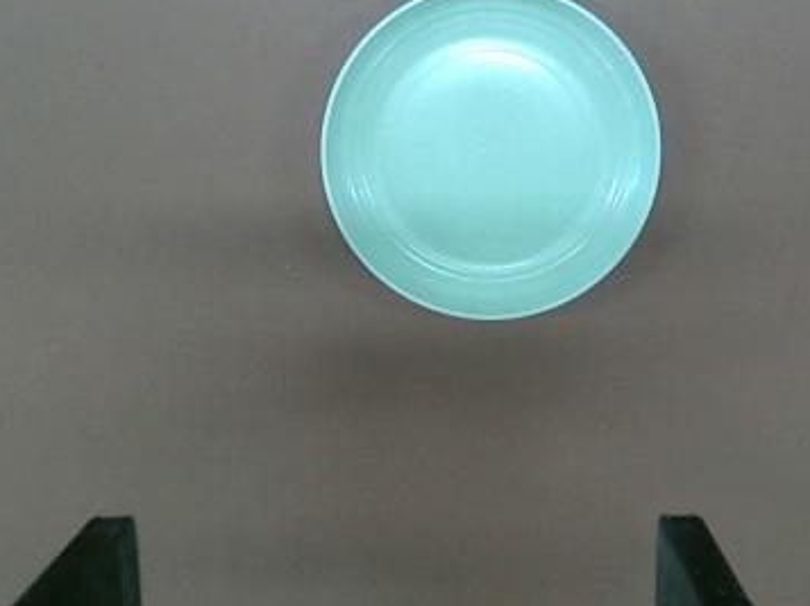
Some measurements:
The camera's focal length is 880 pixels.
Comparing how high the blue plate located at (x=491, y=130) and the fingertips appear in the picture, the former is higher.
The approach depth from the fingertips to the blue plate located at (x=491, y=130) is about 37 centimeters.
